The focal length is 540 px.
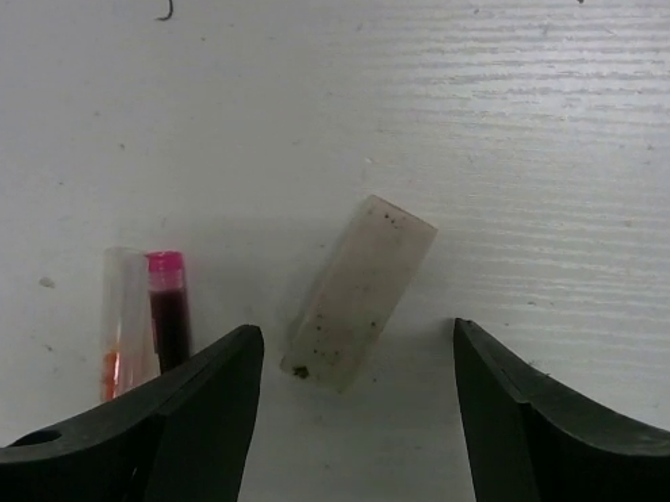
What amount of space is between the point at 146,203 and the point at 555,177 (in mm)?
117

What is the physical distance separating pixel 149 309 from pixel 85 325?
22 millimetres

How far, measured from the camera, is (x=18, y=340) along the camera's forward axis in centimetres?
17.3

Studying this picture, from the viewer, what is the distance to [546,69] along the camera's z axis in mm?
139

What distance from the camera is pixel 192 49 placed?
0.15 metres

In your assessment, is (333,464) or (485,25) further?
(333,464)

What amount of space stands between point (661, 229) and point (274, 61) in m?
0.12

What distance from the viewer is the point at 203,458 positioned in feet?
0.33

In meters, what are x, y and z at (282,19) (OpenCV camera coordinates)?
(-0.014, -0.063, 0.149)

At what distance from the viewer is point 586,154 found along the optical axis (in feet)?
0.46

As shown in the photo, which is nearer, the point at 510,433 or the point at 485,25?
the point at 510,433

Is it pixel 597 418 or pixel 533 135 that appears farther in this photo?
pixel 533 135

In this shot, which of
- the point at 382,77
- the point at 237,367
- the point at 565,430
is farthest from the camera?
the point at 382,77

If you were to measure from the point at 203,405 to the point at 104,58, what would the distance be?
110mm

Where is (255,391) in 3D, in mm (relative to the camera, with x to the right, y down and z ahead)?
(-20, 36, 138)

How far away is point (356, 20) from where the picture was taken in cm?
14.6

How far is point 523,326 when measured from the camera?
0.15m

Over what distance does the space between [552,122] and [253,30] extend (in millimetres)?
86

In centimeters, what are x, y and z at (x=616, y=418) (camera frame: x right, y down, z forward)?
(4.3, 2.5, 7.7)

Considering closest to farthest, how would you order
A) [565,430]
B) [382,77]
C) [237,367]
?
[565,430], [237,367], [382,77]

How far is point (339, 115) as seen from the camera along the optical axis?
149mm

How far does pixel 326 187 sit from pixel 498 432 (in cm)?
8.4

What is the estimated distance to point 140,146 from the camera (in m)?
0.16
